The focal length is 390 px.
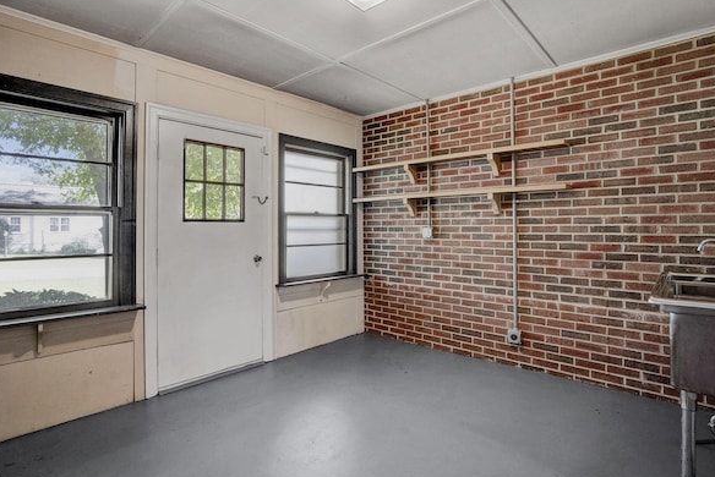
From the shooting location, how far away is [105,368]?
2750 mm

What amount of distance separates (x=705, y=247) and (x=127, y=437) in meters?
4.16

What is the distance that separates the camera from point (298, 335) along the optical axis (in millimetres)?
4110

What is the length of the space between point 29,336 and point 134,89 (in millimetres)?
1877

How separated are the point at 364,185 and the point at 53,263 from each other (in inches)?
128

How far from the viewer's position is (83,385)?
104 inches

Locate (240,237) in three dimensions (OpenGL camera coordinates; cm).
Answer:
(-109, 0, -357)

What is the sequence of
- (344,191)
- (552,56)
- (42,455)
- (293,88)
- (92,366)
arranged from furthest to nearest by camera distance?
1. (344,191)
2. (293,88)
3. (552,56)
4. (92,366)
5. (42,455)

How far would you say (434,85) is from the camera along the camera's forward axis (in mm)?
3837

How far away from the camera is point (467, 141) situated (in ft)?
13.2

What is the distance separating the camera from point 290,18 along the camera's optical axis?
2.59 meters

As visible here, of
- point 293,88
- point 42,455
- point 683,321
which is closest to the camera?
point 683,321

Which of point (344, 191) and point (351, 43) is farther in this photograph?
point (344, 191)

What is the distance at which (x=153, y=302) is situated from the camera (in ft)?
9.80

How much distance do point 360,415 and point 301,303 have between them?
1611mm

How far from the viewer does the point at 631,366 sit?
3141mm

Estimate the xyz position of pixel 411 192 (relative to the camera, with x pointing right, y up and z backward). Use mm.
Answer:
(610, 517, -4435)

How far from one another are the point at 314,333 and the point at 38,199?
272 centimetres

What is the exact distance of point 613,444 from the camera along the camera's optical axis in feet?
7.93

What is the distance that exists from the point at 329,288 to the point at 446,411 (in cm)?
200

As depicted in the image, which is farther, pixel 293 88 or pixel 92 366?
pixel 293 88

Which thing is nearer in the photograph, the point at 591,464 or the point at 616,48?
the point at 591,464

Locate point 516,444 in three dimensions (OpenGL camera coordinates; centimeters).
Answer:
(97, -127, -241)
